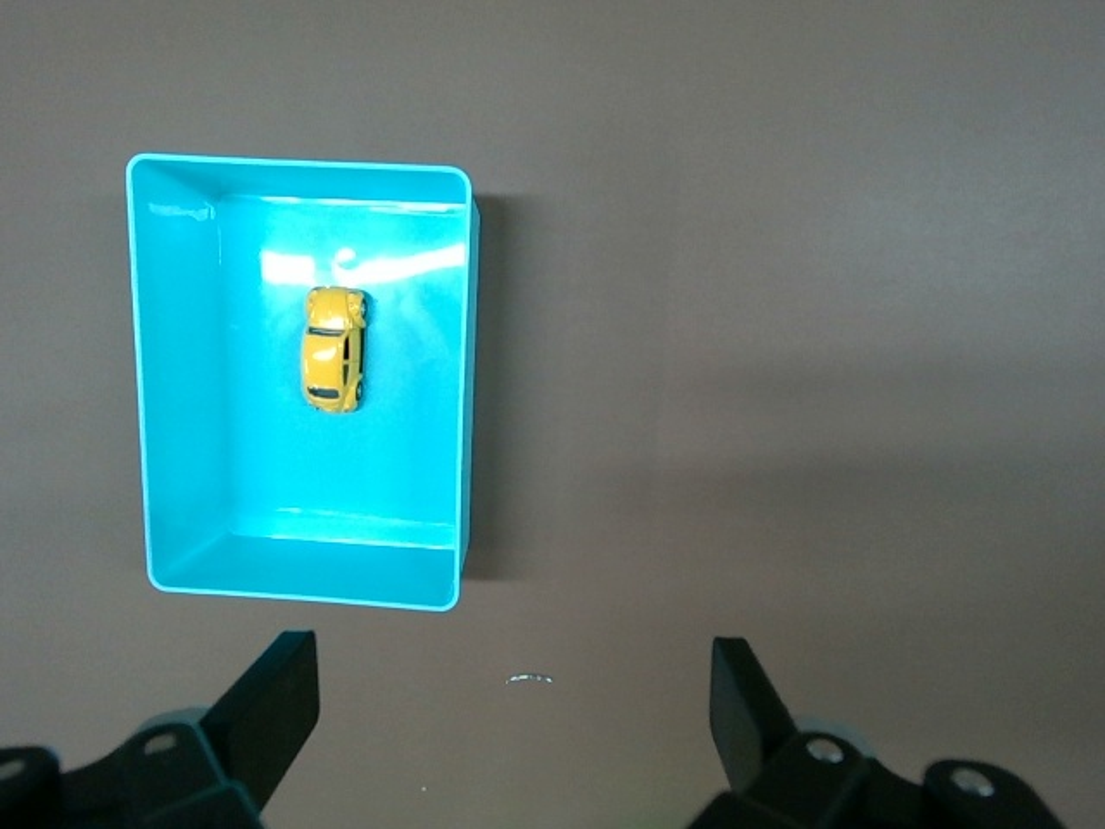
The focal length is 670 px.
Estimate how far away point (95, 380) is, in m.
0.588
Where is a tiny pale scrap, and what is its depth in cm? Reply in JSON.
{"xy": [532, 677], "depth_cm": 62.2}
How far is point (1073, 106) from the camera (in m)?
0.525
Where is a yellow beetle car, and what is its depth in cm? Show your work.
Pixel: (335, 351)
Opposite edges: (329, 412), (336, 288)
Apparent size = √((336 - 329)² + (412 - 288)²) = 124 px
Actual size ≈ 10.2 cm
Depth = focal length × actual size / apparent size = 670 × 10.2 / 124 = 55.1 cm
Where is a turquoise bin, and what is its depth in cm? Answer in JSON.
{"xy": [175, 372], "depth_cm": 51.4}
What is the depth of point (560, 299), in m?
0.563
